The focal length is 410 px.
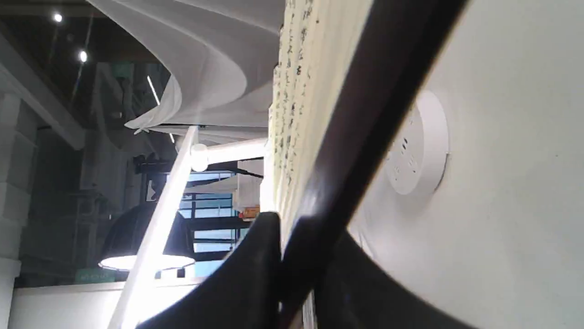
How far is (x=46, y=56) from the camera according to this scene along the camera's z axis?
3583 millimetres

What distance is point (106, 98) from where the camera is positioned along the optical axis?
15.343ft

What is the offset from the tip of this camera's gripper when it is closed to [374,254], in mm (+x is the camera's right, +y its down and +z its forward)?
(147, 178, 636)

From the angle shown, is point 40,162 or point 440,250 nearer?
point 440,250

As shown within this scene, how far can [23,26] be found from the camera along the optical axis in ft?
10.725

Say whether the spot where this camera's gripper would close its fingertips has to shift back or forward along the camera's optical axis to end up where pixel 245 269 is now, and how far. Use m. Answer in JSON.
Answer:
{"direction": "back", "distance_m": 0.039}

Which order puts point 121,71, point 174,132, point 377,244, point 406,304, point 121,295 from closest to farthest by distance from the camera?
point 406,304, point 121,295, point 377,244, point 174,132, point 121,71

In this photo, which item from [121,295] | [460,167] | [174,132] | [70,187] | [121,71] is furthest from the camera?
[121,71]

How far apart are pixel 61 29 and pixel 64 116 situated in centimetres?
77.6

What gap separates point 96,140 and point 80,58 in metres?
0.895

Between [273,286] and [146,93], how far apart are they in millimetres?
5768

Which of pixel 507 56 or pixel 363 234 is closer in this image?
pixel 507 56

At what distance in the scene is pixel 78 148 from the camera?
13.266 feet

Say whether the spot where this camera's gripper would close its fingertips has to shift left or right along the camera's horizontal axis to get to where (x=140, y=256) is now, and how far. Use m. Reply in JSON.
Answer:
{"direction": "left", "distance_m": 0.140}

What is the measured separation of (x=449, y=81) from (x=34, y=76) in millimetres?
3719

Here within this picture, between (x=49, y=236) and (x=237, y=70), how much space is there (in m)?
2.579

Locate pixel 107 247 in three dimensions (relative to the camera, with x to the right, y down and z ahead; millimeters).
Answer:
(-1349, 779, 3023)

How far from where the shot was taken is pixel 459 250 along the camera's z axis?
480 mm

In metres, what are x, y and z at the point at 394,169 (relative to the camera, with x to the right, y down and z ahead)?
(0.140, 0.041, 0.575)

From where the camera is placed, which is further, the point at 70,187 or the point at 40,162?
the point at 70,187

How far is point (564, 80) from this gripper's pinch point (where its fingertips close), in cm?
30.4

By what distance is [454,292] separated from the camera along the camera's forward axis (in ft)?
1.615

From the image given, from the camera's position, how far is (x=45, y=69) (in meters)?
3.554

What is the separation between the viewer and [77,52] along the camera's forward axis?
394.8cm

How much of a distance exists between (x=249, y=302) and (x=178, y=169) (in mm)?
408

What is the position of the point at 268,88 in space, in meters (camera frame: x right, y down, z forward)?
(-0.132, -0.265, 2.120)

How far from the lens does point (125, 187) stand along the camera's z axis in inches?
194.83
